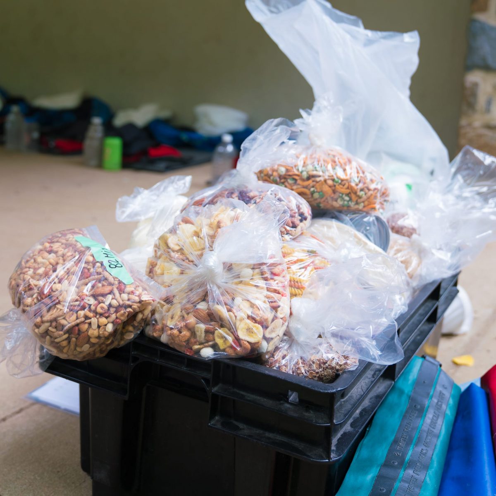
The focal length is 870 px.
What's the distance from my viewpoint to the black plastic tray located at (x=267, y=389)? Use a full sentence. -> Along the camera's viewing axis, the black plastic tray located at (x=267, y=389) is 101.9 centimetres out.
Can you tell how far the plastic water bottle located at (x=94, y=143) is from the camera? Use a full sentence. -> In camera coordinates, the plastic water bottle located at (x=94, y=143) has a depth of 358.4 centimetres.
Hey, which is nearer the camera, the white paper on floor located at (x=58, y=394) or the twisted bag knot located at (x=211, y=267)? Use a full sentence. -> Of the white paper on floor located at (x=58, y=394) and the twisted bag knot located at (x=211, y=267), the lower depth value goes to the twisted bag knot.
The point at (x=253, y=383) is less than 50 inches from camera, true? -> yep
